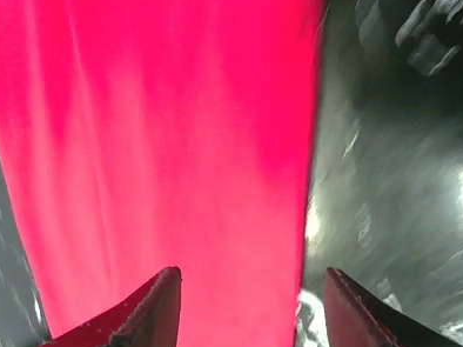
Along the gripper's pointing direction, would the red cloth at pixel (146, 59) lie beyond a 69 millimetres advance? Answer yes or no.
yes
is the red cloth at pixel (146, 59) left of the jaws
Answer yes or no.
yes
